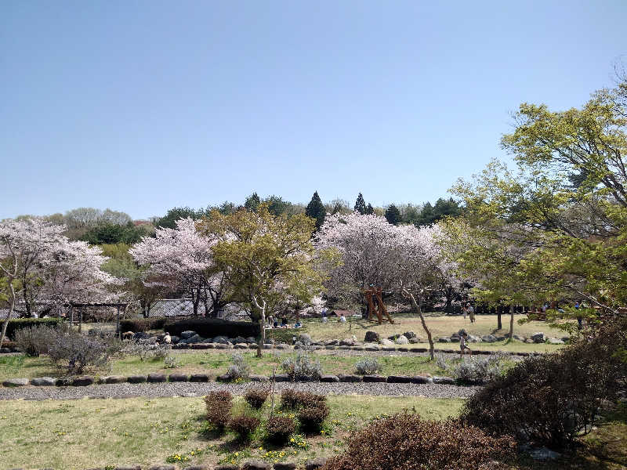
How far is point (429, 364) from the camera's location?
14.1m

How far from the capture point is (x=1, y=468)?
6.53 meters

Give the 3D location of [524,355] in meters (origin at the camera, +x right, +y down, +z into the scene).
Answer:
(7.78, 4.43, 15.46)

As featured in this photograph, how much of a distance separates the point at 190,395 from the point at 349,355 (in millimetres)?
7237

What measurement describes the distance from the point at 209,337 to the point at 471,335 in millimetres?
13923

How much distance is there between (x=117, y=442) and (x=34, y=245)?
23372 mm

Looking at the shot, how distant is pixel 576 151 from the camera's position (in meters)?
10.0

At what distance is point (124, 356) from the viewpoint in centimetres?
1593

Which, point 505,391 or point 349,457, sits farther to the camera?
point 505,391

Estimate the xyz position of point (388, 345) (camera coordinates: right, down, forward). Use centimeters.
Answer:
(343, 505, 1923)

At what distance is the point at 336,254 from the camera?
1017 inches

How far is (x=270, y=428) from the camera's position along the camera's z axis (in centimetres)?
714

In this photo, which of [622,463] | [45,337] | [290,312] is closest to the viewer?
[622,463]

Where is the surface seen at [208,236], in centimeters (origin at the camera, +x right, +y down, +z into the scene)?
(-711, 13, 2833)

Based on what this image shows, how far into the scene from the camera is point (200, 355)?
16.5 metres

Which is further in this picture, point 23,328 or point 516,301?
point 23,328

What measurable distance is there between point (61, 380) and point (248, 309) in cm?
1481

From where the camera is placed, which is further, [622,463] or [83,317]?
[83,317]

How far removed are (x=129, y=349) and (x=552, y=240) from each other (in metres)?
15.0

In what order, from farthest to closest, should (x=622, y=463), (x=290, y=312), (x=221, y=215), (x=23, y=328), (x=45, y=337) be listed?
(x=290, y=312) → (x=221, y=215) → (x=23, y=328) → (x=45, y=337) → (x=622, y=463)

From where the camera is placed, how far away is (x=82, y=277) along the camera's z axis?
28.7m

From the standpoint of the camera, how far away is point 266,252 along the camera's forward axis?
73.5 feet

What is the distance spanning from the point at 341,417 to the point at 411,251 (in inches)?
1320
